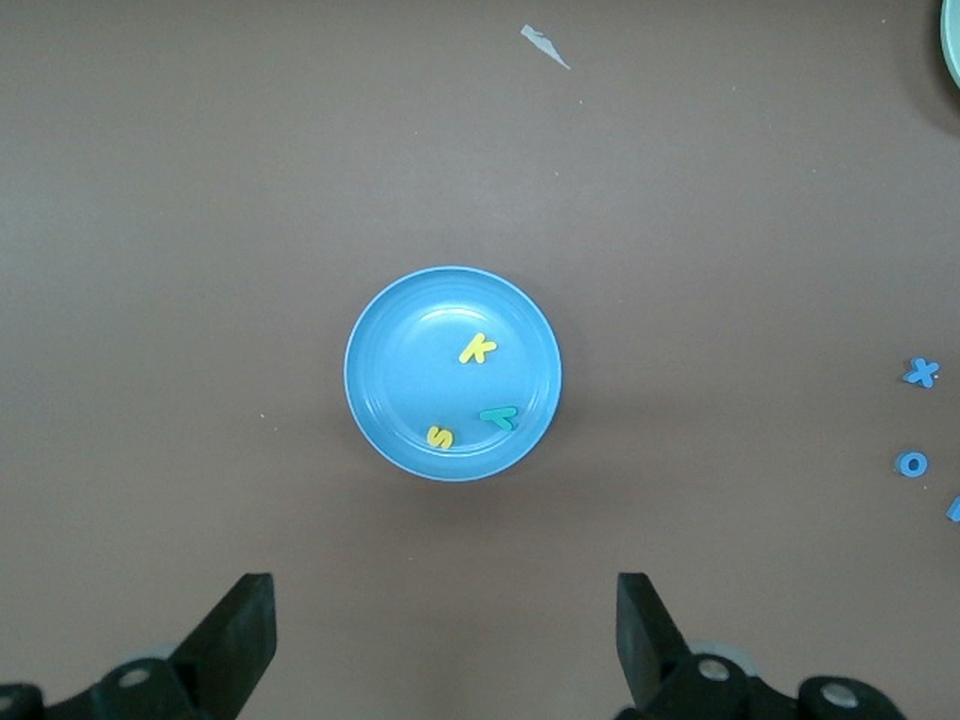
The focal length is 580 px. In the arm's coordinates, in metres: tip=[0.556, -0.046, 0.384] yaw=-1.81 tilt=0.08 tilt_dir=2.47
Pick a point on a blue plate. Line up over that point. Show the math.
Blue plate: at (452, 366)
Going straight down, the gripper lands at: (488, 366)
Error right in the picture ≈ -0.034 m
Error up in the picture ≈ 0.000 m
Picture right, in the arm's axes = (cos(yaw), sin(yaw)) = (cos(-1.81), sin(-1.81)) = (-0.237, -0.972)
Picture up, in the arm's axes = (-sin(yaw), cos(yaw)) = (0.972, -0.237)
Move = error right × picture right + error up × picture up = -0.034 × (-0.237, -0.972) + 0.000 × (0.972, -0.237) = (0.008, 0.033) m
New position = tip + move = (0.556, -0.046) + (0.008, 0.033) = (0.564, -0.013) m
Length of the move = √(0.008² + 0.033²) = 0.034 m
Already lined up (within 0.02 m)? 0.034 ≥ 0.02, so no
